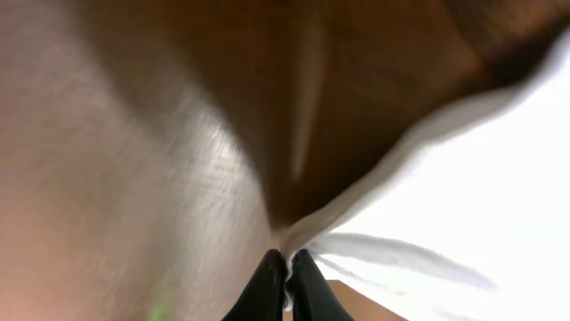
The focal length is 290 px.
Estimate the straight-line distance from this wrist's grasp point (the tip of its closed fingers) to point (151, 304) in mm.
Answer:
85

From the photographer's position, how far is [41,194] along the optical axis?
79mm

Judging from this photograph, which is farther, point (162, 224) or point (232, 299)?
point (232, 299)

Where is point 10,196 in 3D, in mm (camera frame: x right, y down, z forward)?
(-74, 9, 76)

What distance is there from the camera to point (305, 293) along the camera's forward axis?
0.210 feet

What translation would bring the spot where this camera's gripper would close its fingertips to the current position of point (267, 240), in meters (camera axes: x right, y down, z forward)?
(-0.006, -0.005, 0.009)

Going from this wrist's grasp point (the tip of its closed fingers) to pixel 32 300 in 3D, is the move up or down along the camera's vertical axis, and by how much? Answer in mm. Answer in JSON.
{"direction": "down", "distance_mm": 25}

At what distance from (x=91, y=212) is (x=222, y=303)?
8.8 cm

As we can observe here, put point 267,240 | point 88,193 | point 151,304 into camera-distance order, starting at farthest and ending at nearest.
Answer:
point 151,304
point 267,240
point 88,193

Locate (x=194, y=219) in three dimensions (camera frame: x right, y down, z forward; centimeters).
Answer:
(-3.0, 1.9, 9.3)

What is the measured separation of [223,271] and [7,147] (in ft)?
0.268

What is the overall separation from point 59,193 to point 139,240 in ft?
0.096

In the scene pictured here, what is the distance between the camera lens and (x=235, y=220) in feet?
0.317

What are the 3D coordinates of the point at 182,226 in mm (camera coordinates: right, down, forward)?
(-34, 21, 95)

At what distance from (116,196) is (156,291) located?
66 millimetres

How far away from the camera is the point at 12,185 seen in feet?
0.245

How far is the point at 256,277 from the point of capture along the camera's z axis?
7.2 centimetres

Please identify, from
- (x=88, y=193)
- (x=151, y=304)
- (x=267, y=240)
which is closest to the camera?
(x=88, y=193)

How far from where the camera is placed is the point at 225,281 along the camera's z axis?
127 mm

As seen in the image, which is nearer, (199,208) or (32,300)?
(199,208)

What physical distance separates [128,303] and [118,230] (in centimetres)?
6.6

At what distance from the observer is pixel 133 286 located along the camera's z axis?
0.397 ft

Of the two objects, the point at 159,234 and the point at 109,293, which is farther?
the point at 109,293

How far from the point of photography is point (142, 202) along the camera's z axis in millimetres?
85

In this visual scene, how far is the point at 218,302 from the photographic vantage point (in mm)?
146
